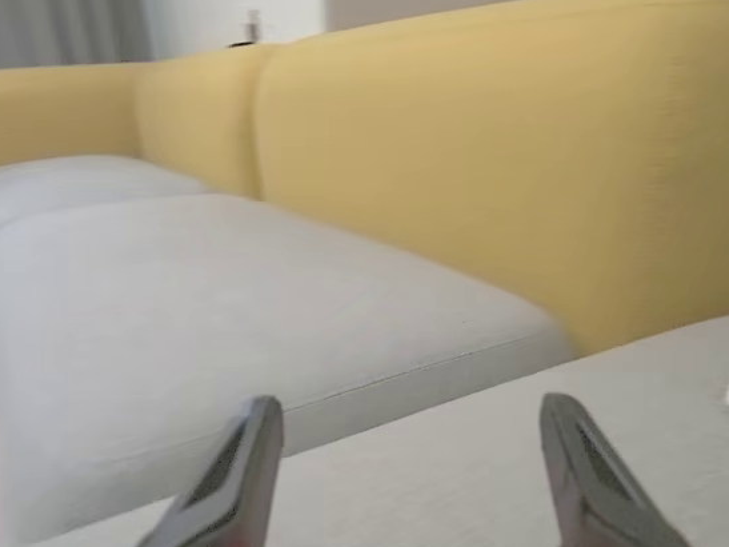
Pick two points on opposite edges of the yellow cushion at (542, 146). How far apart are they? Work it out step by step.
Physical size ~ 43.5 cm
Opposite edges: (519, 1), (574, 342)
Size in the image = sqrt((574 - 519)**2 + (342 - 1)**2) = 345 px
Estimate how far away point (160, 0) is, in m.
2.889
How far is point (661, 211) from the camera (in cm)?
67.8
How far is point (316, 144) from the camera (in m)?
1.257
